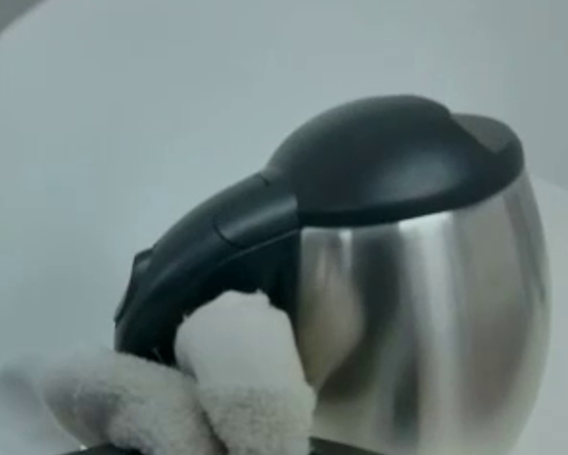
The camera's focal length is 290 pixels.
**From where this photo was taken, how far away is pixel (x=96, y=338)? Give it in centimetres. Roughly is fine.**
55 cm.

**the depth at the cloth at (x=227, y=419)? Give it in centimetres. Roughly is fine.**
Maybe 6 cm.

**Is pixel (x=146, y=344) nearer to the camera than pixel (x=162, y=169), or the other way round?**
Pixel (x=146, y=344) is the nearer one.

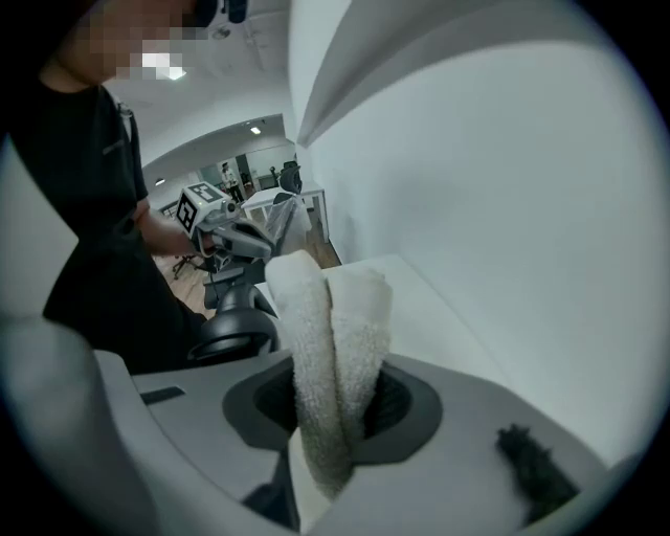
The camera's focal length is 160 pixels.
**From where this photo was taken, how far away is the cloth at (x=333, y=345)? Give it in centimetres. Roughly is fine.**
8 cm.

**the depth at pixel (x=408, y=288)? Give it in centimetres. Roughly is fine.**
Maybe 42 cm.

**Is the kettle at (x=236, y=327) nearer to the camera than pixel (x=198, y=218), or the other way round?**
The kettle at (x=236, y=327) is the nearer one.

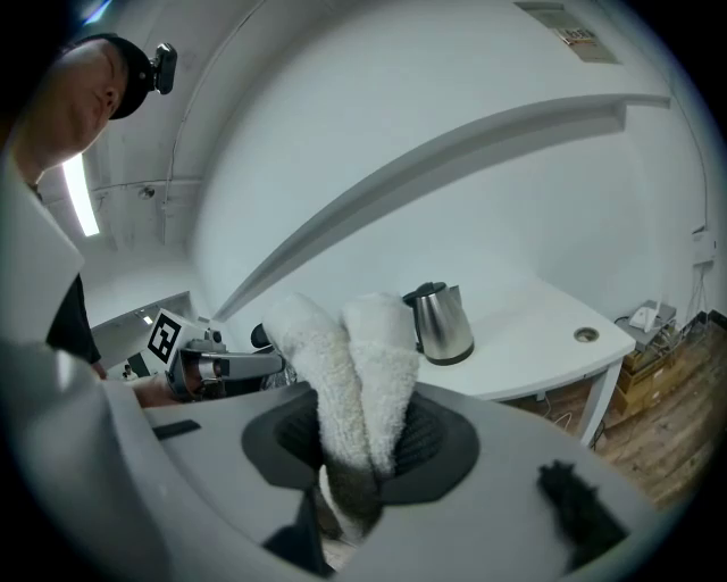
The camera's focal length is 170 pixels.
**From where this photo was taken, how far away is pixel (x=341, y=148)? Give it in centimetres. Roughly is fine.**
66 cm.

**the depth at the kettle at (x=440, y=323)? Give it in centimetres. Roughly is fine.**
Maybe 40 cm.

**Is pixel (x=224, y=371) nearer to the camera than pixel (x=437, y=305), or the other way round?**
Pixel (x=224, y=371) is the nearer one.

